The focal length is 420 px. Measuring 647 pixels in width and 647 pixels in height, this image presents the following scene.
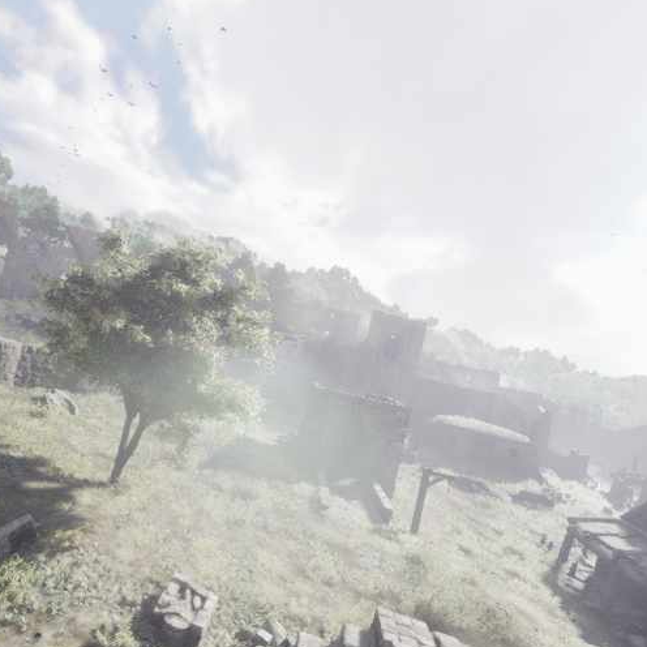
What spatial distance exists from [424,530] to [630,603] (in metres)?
9.62

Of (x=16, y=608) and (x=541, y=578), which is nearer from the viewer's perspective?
(x=16, y=608)

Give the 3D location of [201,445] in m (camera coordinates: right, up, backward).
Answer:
(-6.58, -6.62, -21.75)

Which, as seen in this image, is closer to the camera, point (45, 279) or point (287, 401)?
point (45, 279)

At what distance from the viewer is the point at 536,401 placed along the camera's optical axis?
68.0 meters

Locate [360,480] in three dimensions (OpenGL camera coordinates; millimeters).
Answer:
(2168, -9469, -24676)

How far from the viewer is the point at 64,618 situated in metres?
8.94

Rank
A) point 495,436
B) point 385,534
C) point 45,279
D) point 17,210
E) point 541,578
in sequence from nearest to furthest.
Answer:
1. point 45,279
2. point 385,534
3. point 541,578
4. point 495,436
5. point 17,210

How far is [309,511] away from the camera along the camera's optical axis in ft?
59.3

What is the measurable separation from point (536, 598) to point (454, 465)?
1731 cm

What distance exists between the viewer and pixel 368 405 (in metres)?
25.1

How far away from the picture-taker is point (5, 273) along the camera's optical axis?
41224mm

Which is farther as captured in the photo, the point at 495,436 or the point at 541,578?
the point at 495,436

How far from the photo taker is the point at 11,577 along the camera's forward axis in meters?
9.16

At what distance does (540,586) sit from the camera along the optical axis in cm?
2013

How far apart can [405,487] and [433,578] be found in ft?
42.3

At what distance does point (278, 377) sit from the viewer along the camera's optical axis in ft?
134

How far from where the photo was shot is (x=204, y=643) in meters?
9.61

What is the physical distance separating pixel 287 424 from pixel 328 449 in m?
11.3

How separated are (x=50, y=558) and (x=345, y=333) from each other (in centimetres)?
5633

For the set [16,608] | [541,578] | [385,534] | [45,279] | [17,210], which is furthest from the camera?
[17,210]

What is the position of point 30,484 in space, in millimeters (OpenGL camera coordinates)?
(-9914, -5485, -13266)

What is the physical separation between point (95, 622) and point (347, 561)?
9001 millimetres
